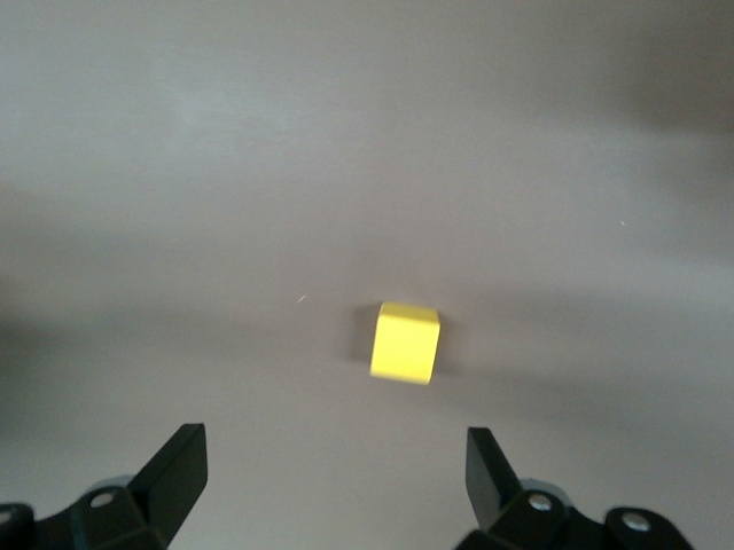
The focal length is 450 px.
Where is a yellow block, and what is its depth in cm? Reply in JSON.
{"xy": [406, 335], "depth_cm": 36.0}
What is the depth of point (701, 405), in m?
0.388
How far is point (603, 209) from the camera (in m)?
0.367
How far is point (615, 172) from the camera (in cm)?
36.1
